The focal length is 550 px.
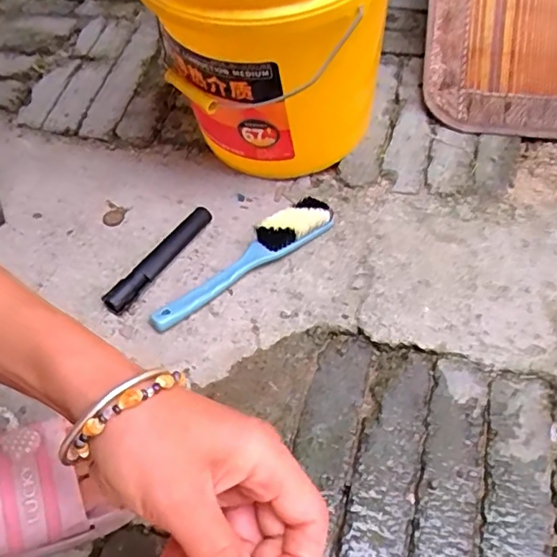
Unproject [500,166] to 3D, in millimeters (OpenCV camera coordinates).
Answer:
(269, -135, 671)

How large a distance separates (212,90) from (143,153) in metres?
0.200

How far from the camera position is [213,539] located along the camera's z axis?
0.222 meters

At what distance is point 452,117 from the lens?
716mm

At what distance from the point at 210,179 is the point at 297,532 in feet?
1.714

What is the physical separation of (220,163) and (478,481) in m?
0.471

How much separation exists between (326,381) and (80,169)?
0.432 m

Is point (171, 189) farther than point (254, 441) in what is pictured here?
Yes

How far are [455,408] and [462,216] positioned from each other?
0.240 meters

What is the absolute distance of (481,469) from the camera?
1.525 ft

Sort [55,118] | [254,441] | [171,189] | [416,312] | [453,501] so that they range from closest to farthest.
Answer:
1. [254,441]
2. [453,501]
3. [416,312]
4. [171,189]
5. [55,118]

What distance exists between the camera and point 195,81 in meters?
0.592

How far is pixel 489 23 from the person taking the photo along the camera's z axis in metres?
0.747

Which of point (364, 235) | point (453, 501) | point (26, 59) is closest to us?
point (453, 501)

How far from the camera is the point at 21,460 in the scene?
0.420m

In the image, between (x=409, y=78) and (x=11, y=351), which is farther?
(x=409, y=78)

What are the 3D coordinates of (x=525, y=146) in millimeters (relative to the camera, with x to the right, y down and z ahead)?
(313, -168, 703)

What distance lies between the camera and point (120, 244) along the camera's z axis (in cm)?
63.4

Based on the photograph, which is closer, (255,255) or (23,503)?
(23,503)

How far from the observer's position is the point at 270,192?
2.251ft

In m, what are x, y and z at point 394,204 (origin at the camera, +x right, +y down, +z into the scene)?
(0.136, -0.087, 0.652)

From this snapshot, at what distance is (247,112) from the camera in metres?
0.592

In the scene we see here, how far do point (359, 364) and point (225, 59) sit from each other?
0.323 meters
